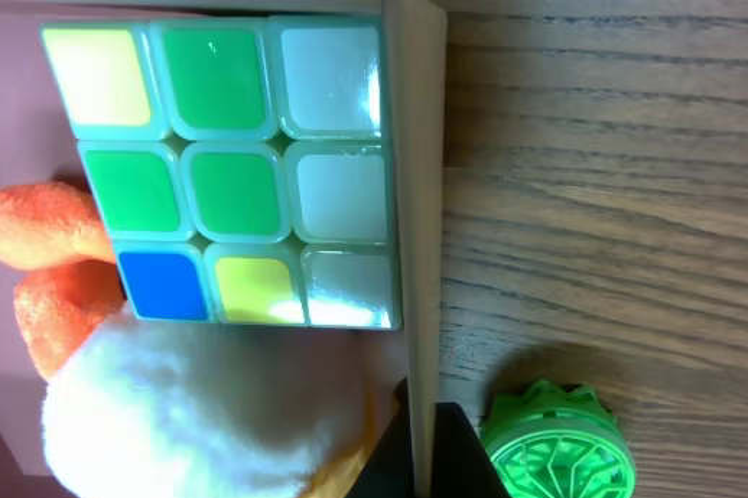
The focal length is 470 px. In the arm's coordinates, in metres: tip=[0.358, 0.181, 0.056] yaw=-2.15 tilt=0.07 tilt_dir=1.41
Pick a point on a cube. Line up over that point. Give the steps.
Cube: at (342, 192)
Going straight down, the gripper lands at: (437, 278)
Offset right in the picture ≈ -0.014 m
Offset up in the picture ≈ 0.047 m
Picture right, in the arm's axes = (cos(yaw), sin(yaw)) = (cos(-2.15), sin(-2.15)) = (-0.547, -0.837)
Picture up, in the arm's axes = (-sin(yaw), cos(yaw)) = (0.837, -0.547)
Move = offset right × picture right + offset up × picture up = -0.014 × (-0.547, -0.837) + 0.047 × (0.837, -0.547) = (0.047, -0.014) m
Goal = tip + move = (0.358, 0.181) + (0.047, -0.014) = (0.405, 0.167) m
Distance to move = √(0.047² + (-0.014)²) = 0.049 m
Lined up to begin with (within 0.02 m)? 0.049 ≥ 0.02, so no
